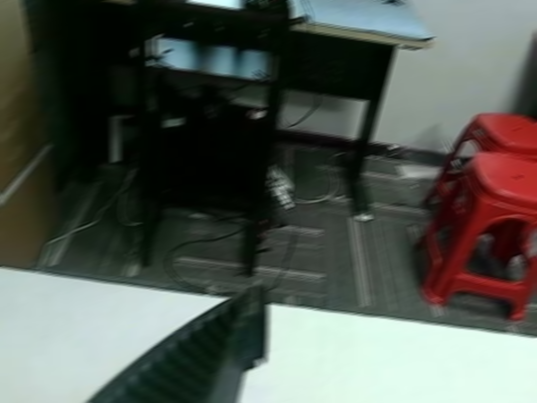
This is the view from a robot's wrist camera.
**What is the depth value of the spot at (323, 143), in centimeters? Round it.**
240 centimetres

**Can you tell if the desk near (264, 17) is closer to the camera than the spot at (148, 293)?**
no

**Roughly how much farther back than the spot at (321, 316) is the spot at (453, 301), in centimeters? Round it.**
111 centimetres

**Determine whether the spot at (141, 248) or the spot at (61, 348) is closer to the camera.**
the spot at (61, 348)

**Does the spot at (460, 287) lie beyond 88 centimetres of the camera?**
yes

